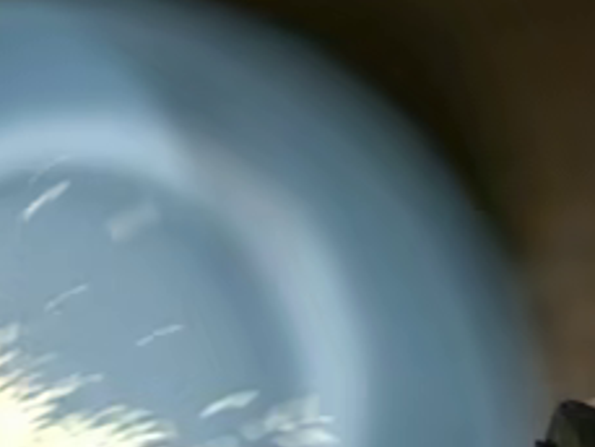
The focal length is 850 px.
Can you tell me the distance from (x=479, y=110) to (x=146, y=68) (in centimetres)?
9.0

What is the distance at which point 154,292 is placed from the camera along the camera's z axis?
222 millimetres

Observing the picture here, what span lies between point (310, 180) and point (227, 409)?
6.4 cm

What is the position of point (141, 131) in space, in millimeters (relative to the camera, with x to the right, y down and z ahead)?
(-39, -23, 210)

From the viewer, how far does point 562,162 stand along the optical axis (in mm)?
240

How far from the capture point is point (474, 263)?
23.9 cm

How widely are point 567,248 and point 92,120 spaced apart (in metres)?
0.129

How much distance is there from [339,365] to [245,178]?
2.10 inches

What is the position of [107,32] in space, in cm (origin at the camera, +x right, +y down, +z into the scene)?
(-4.5, -4.5, 19.4)

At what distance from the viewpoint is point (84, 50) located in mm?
194

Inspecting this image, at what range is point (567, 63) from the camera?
238 millimetres

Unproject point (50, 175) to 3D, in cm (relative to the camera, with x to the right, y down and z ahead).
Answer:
(-6.3, -1.2, 20.9)

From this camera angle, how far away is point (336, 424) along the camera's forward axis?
0.227 metres

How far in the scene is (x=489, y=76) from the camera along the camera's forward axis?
0.235 metres

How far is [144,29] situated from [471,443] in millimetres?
119

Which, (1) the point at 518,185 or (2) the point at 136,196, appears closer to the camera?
(2) the point at 136,196

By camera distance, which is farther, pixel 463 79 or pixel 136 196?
pixel 463 79

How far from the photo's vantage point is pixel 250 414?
229mm

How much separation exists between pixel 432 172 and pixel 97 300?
0.310 feet

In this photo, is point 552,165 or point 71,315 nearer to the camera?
point 71,315

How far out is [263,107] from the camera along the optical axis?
21.5 centimetres
